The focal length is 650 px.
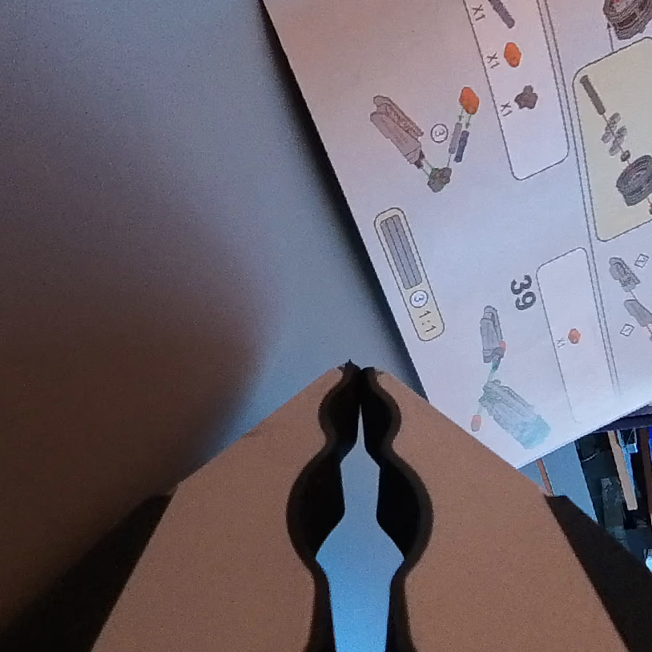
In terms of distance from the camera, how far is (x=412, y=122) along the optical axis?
0.631ft

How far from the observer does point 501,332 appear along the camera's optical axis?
0.729 ft

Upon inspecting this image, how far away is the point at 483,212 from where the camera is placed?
20.4cm

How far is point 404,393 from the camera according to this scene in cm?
12.0

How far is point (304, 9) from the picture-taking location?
18.8 cm

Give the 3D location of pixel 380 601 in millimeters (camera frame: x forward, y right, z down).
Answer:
(168, 16, 78)

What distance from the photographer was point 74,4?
124 millimetres

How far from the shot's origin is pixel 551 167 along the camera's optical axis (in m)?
0.202

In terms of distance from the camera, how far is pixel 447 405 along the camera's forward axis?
0.229m

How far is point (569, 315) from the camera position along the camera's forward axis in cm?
22.5
